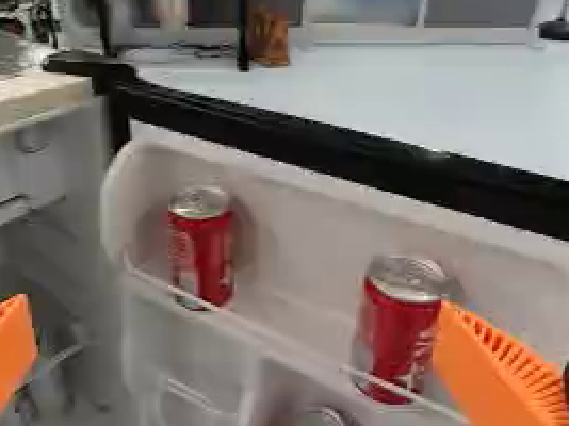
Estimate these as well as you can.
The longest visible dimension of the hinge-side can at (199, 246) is 95 millimeters.
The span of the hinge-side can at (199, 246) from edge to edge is 52 millimeters.
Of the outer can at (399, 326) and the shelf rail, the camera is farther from the shelf rail.
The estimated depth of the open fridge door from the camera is 356 millimeters.
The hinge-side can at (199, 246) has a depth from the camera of 424 millimeters.
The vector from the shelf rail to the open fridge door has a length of 178 millimeters.
